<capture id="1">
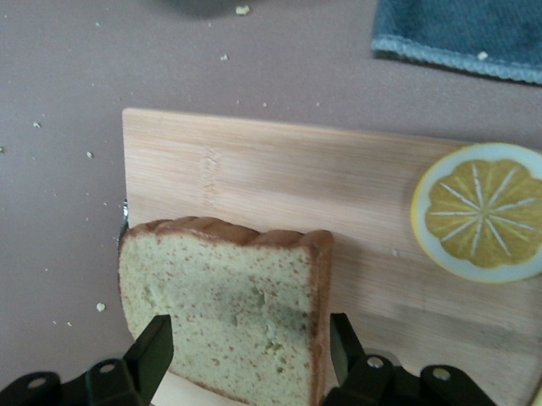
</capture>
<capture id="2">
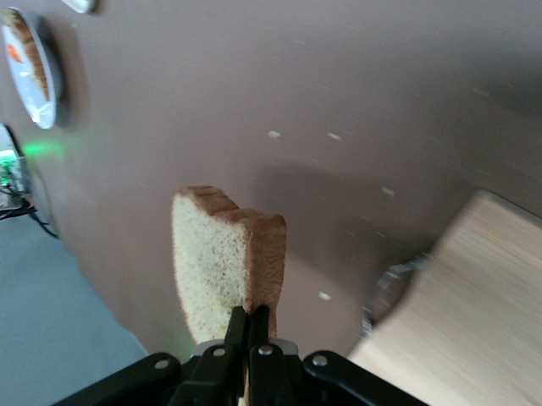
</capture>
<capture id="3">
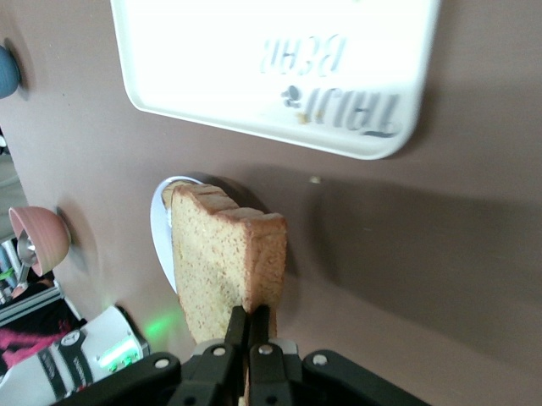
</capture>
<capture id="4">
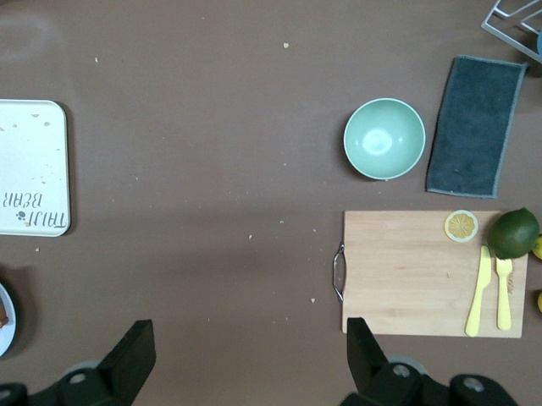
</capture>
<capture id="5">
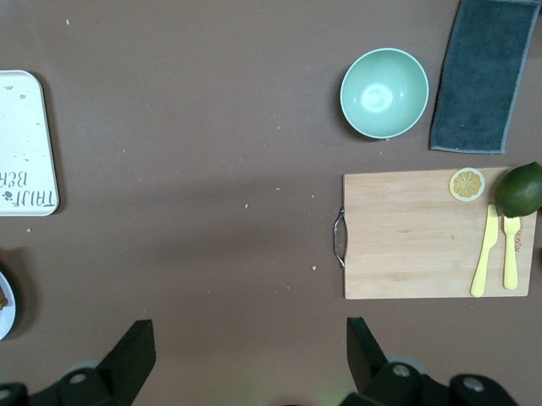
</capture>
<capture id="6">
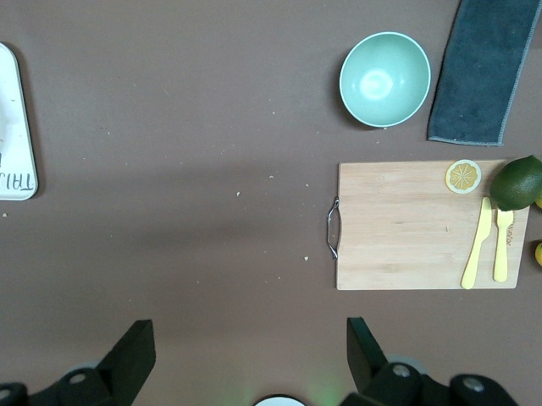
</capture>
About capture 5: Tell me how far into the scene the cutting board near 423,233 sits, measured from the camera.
Around 579 millimetres
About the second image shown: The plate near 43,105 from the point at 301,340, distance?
Around 653 millimetres
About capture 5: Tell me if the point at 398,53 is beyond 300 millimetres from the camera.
Yes
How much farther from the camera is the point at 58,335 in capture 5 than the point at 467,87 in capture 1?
553 millimetres
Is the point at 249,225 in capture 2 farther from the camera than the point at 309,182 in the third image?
No
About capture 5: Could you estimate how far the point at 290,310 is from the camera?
Around 641 millimetres
